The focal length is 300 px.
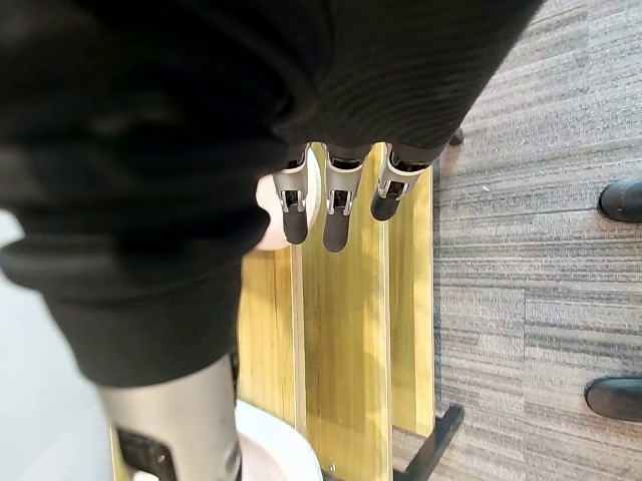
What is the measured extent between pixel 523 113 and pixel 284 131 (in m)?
0.590

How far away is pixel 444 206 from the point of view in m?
0.578

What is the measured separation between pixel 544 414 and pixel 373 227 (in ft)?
1.441

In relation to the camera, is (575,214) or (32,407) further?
(575,214)

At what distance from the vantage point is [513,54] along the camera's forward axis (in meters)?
0.495

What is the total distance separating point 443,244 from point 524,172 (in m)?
0.172

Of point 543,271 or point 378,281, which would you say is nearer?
point 378,281

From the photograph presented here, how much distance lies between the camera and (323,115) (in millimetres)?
65

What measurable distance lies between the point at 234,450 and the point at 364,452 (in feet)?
1.377

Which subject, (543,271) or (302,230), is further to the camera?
(543,271)

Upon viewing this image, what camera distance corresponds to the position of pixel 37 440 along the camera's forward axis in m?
0.289

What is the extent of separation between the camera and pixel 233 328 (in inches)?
2.42

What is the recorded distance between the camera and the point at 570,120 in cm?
45.4

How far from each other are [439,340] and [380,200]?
52.6 centimetres

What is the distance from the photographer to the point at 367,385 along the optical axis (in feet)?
1.316

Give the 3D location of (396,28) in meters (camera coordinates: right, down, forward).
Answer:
(0.012, -0.033, 0.044)

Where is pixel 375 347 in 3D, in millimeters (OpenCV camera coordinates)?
(82, 125, 394)

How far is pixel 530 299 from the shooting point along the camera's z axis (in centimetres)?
49.8

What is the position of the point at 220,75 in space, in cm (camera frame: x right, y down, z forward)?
(-1.2, -2.3, 4.0)

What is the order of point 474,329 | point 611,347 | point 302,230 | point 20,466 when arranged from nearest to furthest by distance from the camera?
point 302,230, point 20,466, point 611,347, point 474,329

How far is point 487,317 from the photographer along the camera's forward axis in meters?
0.539

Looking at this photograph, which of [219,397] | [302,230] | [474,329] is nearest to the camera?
[219,397]

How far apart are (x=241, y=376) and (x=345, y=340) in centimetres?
17.3
